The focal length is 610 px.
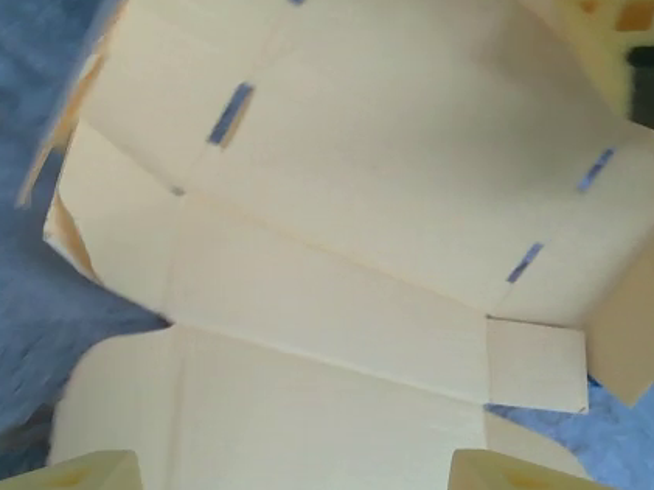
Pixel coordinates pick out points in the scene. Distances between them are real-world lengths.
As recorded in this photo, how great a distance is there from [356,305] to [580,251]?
0.353ft

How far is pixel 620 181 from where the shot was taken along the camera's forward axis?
9.78 inches

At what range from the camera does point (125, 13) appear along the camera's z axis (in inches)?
5.98

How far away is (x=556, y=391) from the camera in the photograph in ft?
0.913

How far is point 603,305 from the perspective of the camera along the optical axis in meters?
0.290

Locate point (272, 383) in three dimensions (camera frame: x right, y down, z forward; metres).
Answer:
(-0.017, 0.043, 0.188)

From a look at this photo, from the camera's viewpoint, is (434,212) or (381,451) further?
(434,212)

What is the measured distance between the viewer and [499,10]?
18.8cm

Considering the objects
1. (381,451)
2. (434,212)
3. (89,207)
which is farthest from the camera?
(434,212)

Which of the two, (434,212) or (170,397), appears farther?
(434,212)

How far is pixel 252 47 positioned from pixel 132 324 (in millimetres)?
84

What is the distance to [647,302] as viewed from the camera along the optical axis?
0.274 meters

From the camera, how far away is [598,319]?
29.2cm

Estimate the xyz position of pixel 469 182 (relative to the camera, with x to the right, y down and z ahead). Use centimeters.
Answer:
(5.1, -2.2, 22.4)

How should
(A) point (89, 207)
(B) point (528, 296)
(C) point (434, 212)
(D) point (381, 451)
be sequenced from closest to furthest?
(A) point (89, 207) < (D) point (381, 451) < (C) point (434, 212) < (B) point (528, 296)

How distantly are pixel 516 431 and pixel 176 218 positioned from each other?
6.58 inches

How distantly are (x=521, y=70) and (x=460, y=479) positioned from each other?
15.2 cm

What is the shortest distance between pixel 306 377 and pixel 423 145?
86 millimetres

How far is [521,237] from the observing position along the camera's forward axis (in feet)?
0.818

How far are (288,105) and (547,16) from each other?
0.084m

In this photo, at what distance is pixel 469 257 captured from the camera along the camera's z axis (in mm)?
247

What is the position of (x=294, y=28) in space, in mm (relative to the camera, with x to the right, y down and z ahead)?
(-9, -61, 172)

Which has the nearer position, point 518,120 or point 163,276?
point 163,276
